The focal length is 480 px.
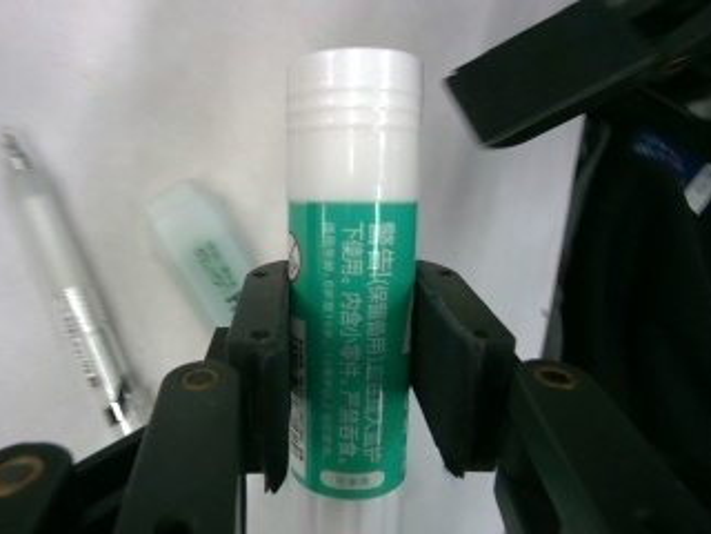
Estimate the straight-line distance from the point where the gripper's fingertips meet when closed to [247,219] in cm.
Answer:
6.5

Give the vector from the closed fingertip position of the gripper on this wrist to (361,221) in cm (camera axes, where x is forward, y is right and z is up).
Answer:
(-3.7, 0.2, 1.5)

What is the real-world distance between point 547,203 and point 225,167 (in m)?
0.127

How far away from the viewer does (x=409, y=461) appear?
0.568 ft

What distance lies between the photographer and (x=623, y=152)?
0.316 meters

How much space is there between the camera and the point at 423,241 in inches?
7.17

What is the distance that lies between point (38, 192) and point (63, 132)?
0.075 ft

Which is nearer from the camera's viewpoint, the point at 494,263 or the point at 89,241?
the point at 89,241

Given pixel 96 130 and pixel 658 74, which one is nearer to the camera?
pixel 658 74

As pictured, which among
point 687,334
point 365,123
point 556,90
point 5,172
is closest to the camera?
point 365,123

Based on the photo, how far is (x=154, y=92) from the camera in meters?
0.158

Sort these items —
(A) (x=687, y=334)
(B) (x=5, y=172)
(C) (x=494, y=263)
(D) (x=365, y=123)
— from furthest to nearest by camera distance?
1. (A) (x=687, y=334)
2. (C) (x=494, y=263)
3. (B) (x=5, y=172)
4. (D) (x=365, y=123)

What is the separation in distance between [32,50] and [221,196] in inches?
3.04

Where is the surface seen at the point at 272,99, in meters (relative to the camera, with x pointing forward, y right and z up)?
(0.170, -0.030, 0.060)

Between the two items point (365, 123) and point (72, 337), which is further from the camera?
point (72, 337)

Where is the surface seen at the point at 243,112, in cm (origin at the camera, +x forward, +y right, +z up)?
(16.7, -4.0, 5.4)

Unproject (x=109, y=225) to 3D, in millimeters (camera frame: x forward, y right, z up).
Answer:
(149, -80, 13)

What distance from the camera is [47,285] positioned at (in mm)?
142

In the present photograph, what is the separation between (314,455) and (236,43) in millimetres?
144

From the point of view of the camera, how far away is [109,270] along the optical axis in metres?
0.148

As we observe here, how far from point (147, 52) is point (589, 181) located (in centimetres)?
26.6

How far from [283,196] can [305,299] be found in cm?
9.3

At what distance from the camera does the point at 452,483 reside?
17.7 cm

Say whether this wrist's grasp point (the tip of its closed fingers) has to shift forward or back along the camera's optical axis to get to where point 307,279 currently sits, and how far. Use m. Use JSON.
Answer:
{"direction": "back", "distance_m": 0.033}

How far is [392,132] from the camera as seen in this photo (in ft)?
0.251

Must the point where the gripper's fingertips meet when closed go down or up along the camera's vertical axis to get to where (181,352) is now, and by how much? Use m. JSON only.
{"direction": "down", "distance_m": 0.020}

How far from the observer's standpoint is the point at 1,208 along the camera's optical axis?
14.0cm
